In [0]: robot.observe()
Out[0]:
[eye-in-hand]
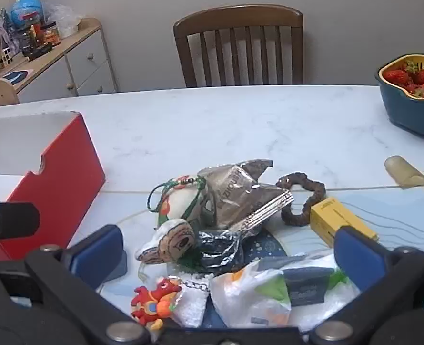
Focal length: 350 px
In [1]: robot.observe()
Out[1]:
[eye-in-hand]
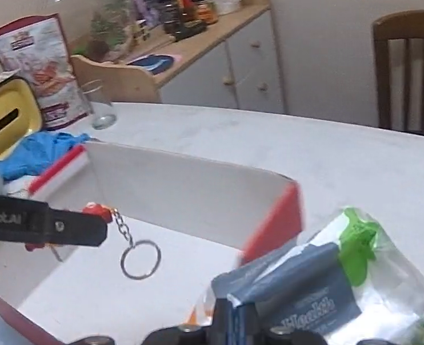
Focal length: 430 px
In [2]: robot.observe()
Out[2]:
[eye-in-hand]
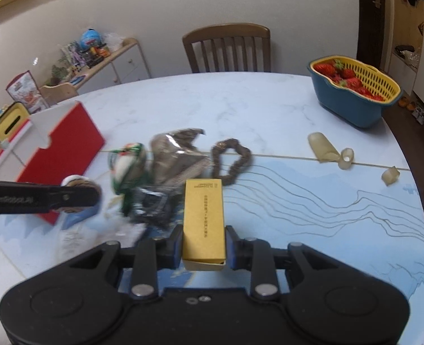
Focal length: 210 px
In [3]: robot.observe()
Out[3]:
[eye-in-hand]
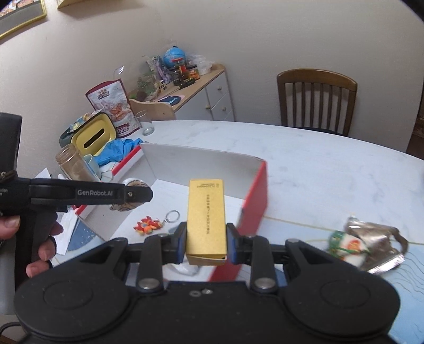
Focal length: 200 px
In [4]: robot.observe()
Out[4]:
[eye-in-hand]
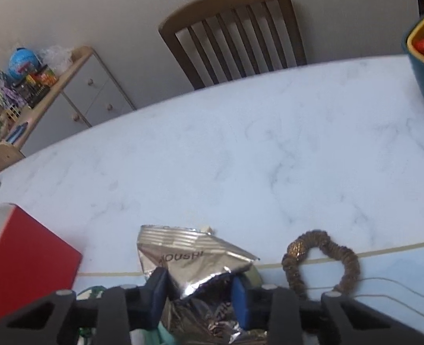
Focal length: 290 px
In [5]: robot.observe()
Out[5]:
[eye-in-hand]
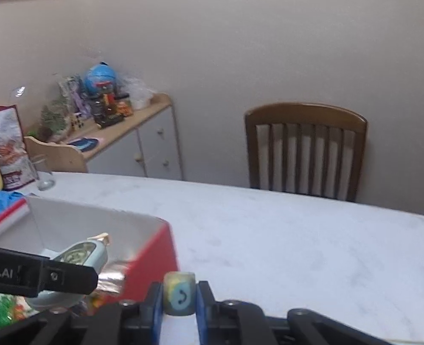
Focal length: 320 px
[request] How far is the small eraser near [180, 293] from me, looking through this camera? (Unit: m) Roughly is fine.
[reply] 0.13
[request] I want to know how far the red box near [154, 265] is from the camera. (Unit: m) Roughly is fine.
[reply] 0.33
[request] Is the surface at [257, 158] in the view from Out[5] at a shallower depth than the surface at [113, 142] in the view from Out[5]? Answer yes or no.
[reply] no
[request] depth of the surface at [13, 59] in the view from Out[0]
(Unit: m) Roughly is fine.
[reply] 1.11
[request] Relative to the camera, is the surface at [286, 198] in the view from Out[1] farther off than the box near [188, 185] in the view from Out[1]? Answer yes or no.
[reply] no
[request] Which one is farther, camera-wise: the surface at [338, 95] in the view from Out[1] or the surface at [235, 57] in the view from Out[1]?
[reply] surface at [338, 95] in the view from Out[1]
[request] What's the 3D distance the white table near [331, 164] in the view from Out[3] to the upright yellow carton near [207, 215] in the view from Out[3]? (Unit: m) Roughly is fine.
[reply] 0.38
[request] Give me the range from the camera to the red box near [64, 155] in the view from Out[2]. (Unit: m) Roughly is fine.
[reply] 0.30
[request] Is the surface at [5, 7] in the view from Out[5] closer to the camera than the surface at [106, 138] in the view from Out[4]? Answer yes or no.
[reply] no
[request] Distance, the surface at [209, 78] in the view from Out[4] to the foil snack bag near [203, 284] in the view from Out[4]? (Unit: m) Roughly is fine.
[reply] 1.04
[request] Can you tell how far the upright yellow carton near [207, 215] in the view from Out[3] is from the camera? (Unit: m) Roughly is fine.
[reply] 0.14
